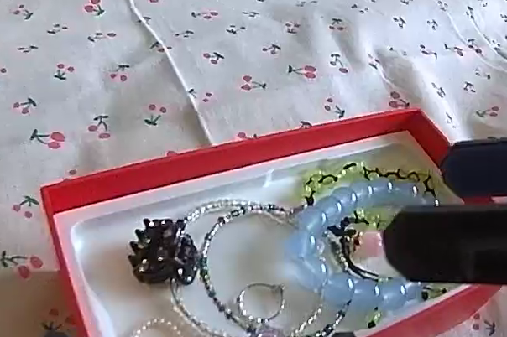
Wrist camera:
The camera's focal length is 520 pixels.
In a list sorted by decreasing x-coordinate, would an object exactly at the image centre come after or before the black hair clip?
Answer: before
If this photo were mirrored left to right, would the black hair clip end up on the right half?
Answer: yes
